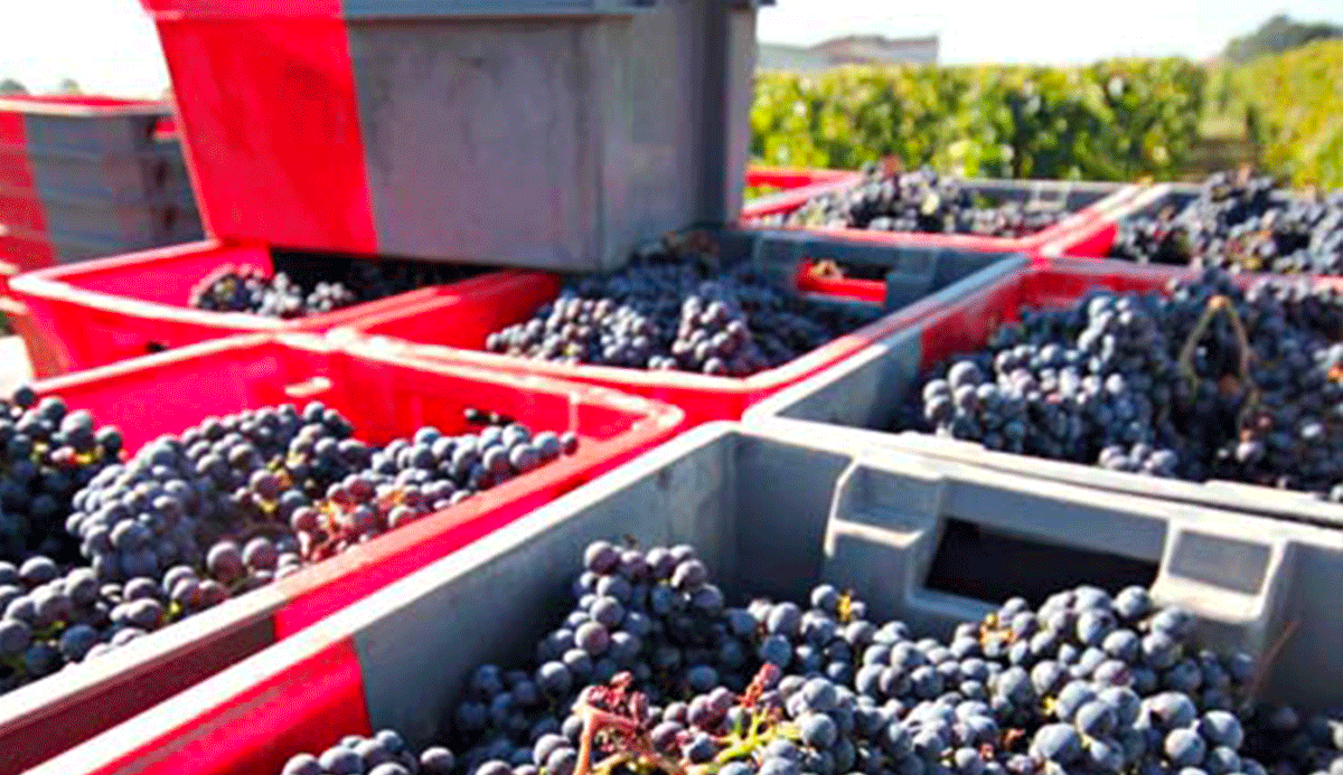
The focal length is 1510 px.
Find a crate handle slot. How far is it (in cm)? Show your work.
Location: (976, 539)
Opposite edges: (826, 531), (1164, 547)
Span in pixels = sqrt((1164 - 826)^2 + (547 - 531)^2) = 338 px
Actual span: about 15.6 cm
Depth = focal length * actual span / span in pixels = 1510 * 15.6 / 338 = 69.7 cm
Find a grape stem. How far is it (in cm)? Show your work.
Location: (1240, 341)
Opposite edges: (1208, 301), (1243, 424)
Span in pixels = sqrt((1243 - 1208)^2 + (424 - 301)^2) = 128 px
Actual span: about 7.7 cm
Depth = focal length * actual span / span in pixels = 1510 * 7.7 / 128 = 90.8 cm
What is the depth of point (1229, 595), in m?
0.646
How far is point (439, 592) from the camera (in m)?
0.608
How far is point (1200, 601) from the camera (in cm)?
64.7
